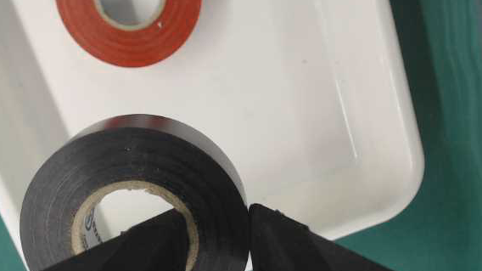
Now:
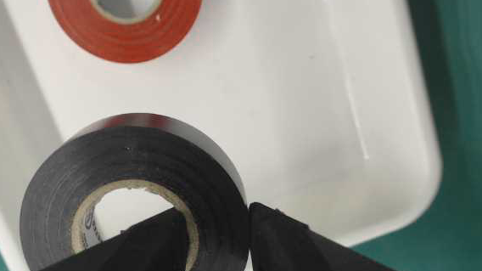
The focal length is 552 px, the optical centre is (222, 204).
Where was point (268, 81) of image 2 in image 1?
[263, 83]
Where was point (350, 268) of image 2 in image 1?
on the gripper
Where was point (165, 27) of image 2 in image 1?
[167, 33]
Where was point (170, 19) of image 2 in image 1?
[171, 25]
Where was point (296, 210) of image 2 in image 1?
[290, 204]
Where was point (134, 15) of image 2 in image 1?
[137, 22]
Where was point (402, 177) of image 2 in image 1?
[389, 173]
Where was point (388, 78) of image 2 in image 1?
[375, 80]
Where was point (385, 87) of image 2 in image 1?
[372, 88]
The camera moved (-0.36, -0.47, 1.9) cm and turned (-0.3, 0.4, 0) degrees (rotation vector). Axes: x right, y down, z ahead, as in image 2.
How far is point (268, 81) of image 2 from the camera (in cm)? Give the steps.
Same point in image 1: (263, 83)
Lens distortion: small
Without the rotation = (263, 83) rotated by (0.3, -0.4, 0) degrees = (259, 80)
Disparity in x = 259 - 268 = -9 px, too small to triangulate
Depth ≈ 29.4 cm
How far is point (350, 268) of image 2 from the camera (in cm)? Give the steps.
Same point in image 1: it moves with the camera, so can't triangulate
Depth ≈ 10.0 cm
